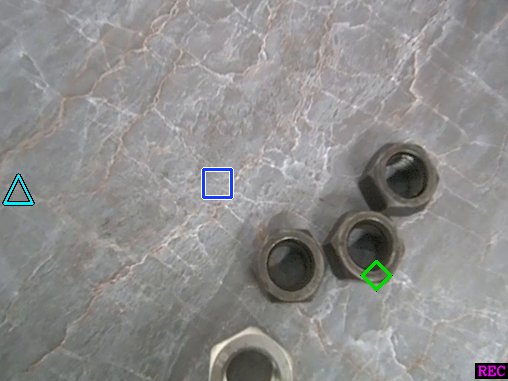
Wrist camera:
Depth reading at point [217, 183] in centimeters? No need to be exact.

11

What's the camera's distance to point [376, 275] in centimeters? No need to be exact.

10

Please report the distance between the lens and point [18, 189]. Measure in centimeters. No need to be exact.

11

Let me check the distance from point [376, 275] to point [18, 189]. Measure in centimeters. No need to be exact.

12

